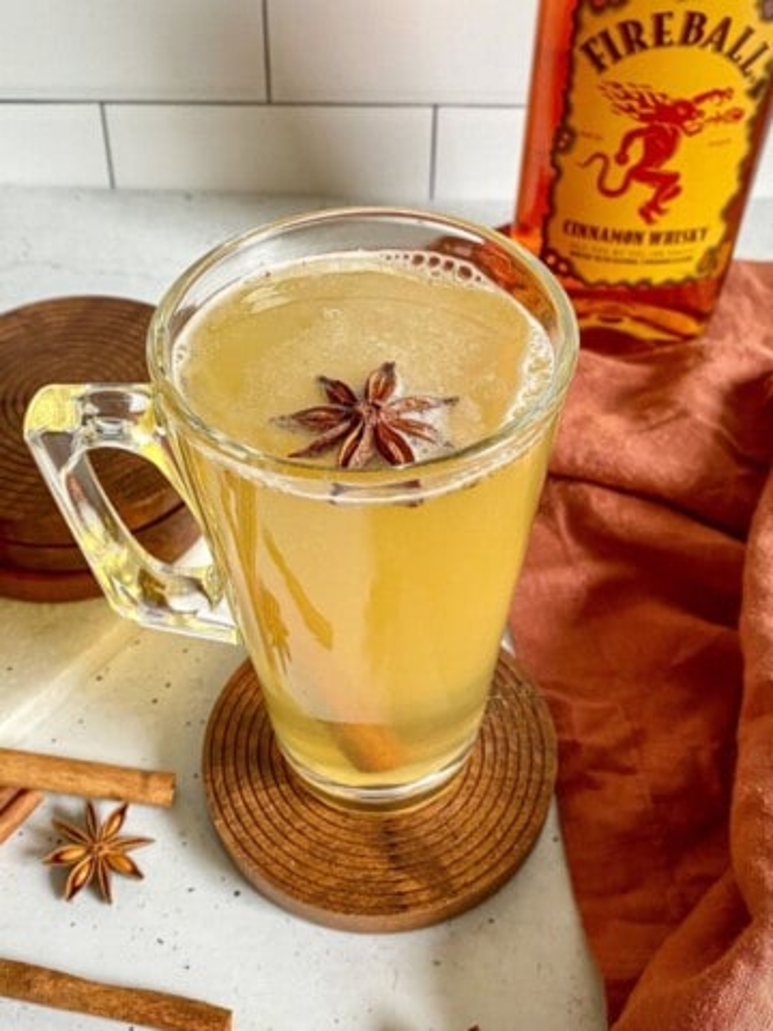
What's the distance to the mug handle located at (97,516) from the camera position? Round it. 0.53 m
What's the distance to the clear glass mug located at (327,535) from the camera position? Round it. 0.47 m
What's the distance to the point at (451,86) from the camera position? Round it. 0.70 m
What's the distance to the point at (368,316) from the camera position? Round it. 0.51 m
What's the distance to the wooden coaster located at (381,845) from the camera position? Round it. 0.53 m
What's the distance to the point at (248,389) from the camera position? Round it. 0.49 m
